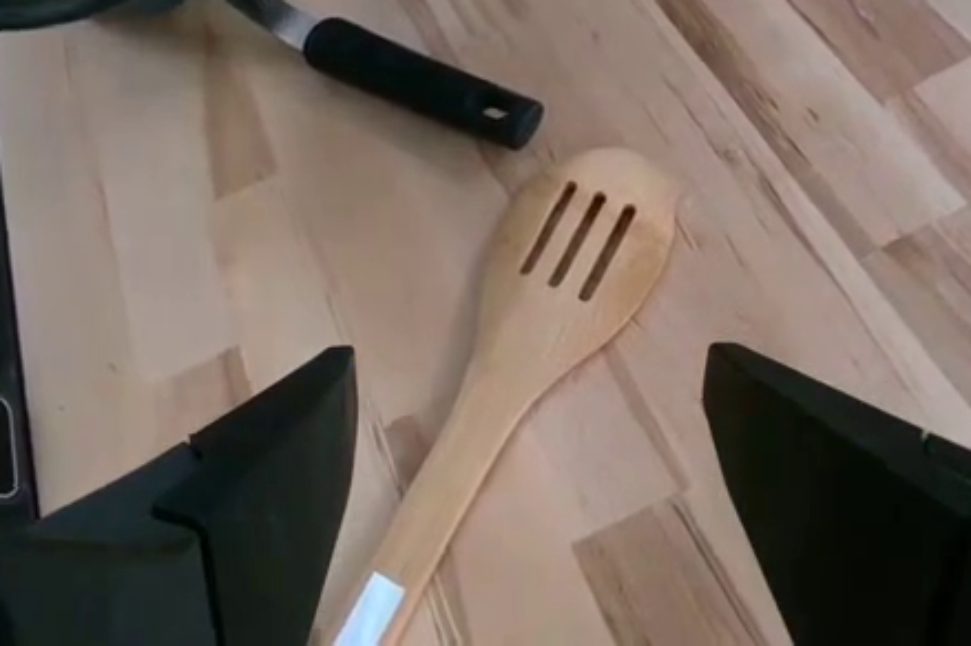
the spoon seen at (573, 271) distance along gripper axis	15.0 centimeters.
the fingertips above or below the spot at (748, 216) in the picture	Below.
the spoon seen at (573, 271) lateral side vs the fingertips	Right.
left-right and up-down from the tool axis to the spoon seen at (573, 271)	2.5 centimeters to the right / 4.6 centimeters down.
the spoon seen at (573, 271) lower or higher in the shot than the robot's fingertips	Higher.
